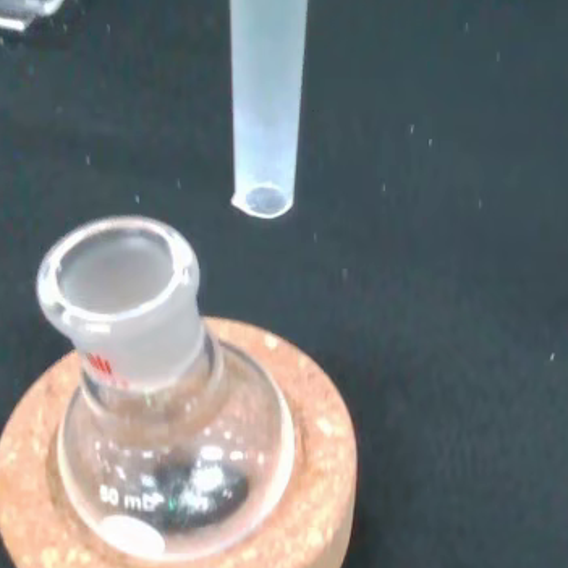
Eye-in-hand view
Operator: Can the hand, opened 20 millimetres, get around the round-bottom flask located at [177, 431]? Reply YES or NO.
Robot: NO.
